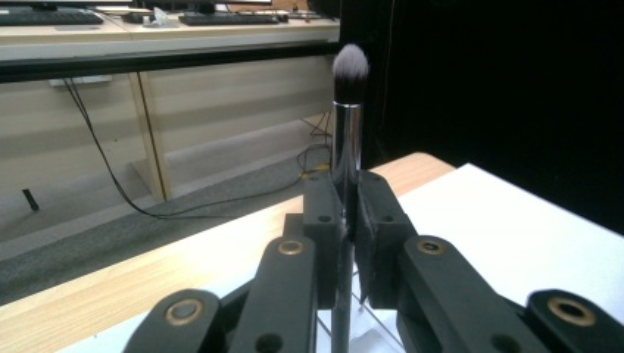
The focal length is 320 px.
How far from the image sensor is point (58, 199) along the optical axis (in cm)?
146.0

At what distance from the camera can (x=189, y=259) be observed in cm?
38.1

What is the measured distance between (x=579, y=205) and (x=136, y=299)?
1099 millimetres

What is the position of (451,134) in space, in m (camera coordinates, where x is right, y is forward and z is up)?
(0.531, 1.222, 0.162)

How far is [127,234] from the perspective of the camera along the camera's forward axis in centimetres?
133.4

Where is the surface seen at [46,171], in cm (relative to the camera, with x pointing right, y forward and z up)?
(-93.8, 111.5, 1.9)

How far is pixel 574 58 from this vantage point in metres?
0.826

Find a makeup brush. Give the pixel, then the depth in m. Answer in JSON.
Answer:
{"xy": [348, 133], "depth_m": 0.086}

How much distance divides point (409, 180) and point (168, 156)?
1484 mm

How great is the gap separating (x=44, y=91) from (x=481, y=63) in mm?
1416

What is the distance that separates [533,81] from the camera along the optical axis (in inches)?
36.36

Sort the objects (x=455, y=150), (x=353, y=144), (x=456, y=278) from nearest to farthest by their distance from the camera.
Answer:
(x=456, y=278) → (x=353, y=144) → (x=455, y=150)

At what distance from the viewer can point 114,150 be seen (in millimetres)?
1237

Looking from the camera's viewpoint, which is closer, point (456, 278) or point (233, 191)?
point (456, 278)

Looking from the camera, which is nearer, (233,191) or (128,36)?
(128,36)

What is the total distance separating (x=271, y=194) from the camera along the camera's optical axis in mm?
1660

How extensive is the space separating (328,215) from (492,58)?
1162mm

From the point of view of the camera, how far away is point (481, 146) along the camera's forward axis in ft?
3.668
